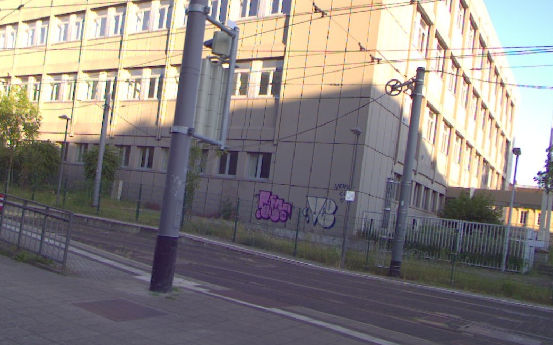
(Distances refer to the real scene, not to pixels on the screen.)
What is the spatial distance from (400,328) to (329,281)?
18.5ft

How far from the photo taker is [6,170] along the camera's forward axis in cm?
3090

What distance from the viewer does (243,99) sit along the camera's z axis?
3147 cm

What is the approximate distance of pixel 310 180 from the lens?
28.5 meters

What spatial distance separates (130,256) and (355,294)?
5.26 m

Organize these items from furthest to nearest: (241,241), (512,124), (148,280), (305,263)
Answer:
(512,124)
(241,241)
(305,263)
(148,280)

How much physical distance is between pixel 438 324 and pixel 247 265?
6391mm

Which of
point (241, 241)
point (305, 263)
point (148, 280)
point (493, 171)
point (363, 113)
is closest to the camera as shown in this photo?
point (148, 280)

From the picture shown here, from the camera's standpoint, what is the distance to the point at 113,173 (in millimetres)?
33031

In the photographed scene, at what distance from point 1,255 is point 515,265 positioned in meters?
22.0

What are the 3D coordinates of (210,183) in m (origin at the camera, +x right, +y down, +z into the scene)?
(-4.02, 0.65, 31.52)

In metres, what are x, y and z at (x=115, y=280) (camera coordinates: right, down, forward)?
(-2.68, 1.72, 8.36)

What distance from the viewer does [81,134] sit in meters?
37.5

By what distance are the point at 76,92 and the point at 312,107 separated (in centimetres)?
1946

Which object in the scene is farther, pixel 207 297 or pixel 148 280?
pixel 148 280

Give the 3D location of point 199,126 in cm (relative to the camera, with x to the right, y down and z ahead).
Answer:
(-131, -75, 877)

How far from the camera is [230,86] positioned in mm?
8871

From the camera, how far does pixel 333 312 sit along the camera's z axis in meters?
8.38

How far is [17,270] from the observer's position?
805 cm

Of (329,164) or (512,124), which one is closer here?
(329,164)

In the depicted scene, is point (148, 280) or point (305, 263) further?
point (305, 263)

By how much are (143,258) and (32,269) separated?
4.03 metres

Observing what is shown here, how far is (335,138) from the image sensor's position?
2813cm
